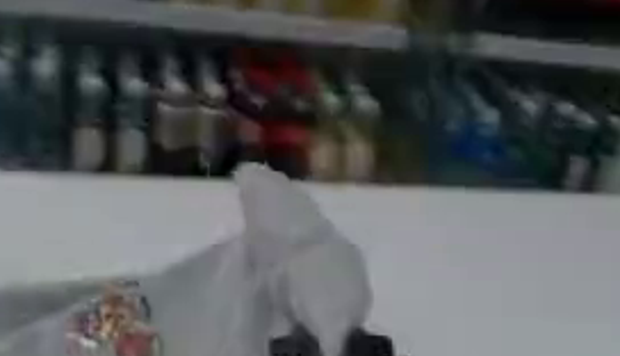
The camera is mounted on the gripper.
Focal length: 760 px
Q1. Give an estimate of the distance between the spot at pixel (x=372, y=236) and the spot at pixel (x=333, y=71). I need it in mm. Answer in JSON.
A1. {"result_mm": 1039}

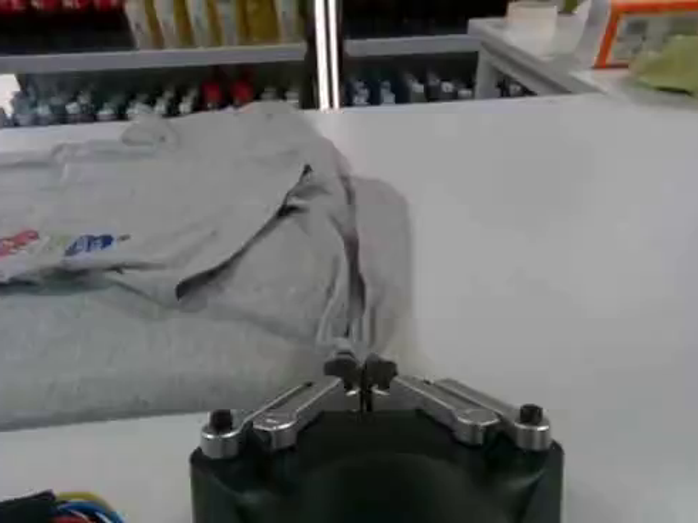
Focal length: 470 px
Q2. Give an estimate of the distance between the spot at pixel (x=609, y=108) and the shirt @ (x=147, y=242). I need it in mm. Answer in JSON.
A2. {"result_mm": 527}

